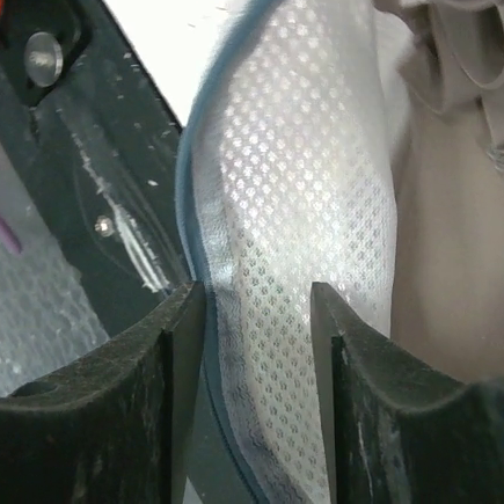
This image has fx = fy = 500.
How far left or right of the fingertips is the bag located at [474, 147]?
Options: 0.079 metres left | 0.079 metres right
0.079 metres right
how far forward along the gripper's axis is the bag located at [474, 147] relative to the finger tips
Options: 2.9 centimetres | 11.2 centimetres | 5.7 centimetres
5.7 centimetres
